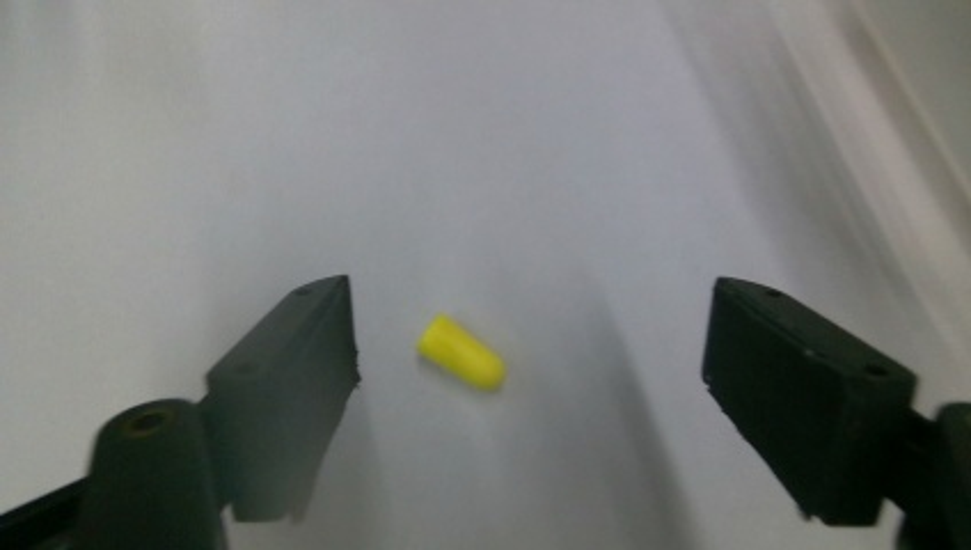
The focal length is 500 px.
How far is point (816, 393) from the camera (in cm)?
6.8
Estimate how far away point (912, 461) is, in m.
0.062
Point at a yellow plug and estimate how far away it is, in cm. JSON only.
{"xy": [459, 349], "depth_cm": 13.6}
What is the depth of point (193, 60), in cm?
17.9
